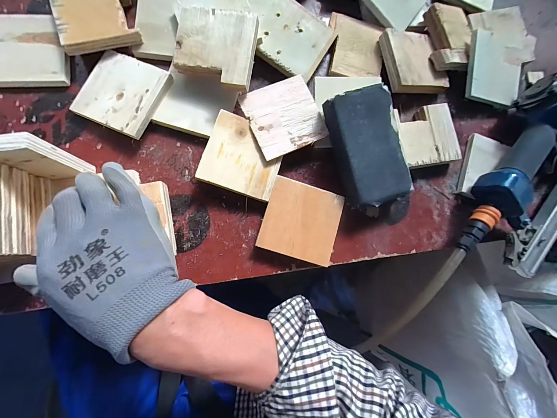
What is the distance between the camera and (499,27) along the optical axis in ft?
1.178

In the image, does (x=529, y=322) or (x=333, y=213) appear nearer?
(x=333, y=213)

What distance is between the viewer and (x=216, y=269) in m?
0.298

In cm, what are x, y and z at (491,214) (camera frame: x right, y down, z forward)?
(25.2, 0.6, 29.5)

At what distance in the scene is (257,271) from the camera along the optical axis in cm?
30.5

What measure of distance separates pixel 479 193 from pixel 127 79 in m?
0.461

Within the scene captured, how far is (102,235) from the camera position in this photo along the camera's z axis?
19.8cm

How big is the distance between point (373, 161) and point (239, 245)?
191 mm

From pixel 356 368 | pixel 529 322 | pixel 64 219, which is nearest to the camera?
pixel 64 219

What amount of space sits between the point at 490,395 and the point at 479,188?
11.94 inches

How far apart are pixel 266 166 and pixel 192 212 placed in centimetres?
10.7

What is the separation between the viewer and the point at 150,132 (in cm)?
31.3

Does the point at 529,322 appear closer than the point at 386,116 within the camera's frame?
No

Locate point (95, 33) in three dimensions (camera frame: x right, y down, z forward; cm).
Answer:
(-21.7, -20.8, 29.6)

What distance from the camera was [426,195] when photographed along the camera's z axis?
0.340 meters

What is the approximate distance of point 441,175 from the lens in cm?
34.3

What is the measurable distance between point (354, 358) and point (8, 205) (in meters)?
0.353

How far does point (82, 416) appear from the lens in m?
0.354

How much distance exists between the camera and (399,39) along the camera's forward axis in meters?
0.333

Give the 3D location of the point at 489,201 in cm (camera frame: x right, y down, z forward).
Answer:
(26.3, -0.9, 31.1)

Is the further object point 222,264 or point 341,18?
point 341,18

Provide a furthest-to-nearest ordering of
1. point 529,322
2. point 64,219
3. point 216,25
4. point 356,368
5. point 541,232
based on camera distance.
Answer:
point 529,322
point 541,232
point 216,25
point 356,368
point 64,219

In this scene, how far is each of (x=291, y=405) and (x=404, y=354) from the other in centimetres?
47.2
